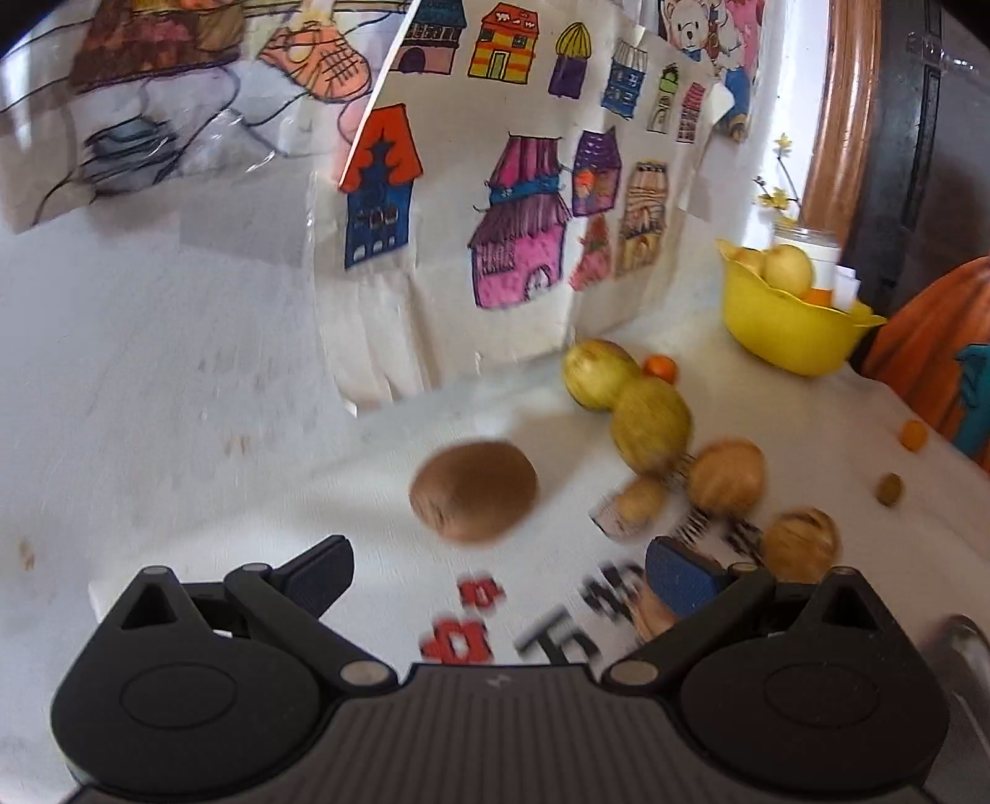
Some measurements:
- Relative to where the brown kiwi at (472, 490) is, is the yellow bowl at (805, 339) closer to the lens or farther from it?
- farther
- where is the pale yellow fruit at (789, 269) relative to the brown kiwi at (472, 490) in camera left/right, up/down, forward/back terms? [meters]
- right by 0.284 m; up by 0.178 m; forward by 0.140 m
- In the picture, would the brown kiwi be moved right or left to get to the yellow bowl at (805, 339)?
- right
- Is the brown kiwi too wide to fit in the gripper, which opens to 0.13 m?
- no
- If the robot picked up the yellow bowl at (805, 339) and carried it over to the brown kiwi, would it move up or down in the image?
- down
